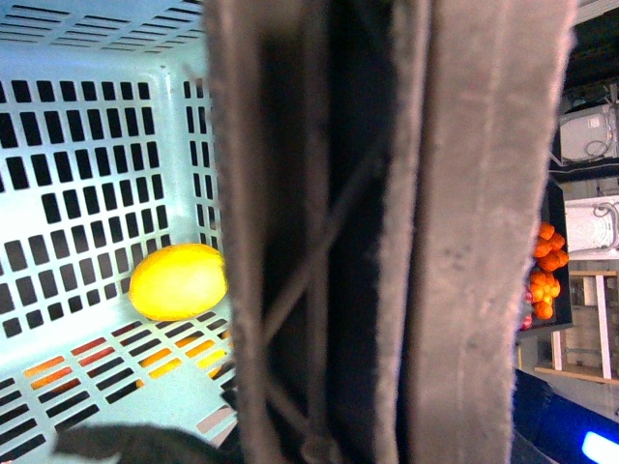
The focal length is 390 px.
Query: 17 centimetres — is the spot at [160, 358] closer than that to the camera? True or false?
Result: false
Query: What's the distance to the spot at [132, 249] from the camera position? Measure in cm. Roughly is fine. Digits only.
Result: 33
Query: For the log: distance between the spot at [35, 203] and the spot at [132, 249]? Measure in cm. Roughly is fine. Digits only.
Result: 8
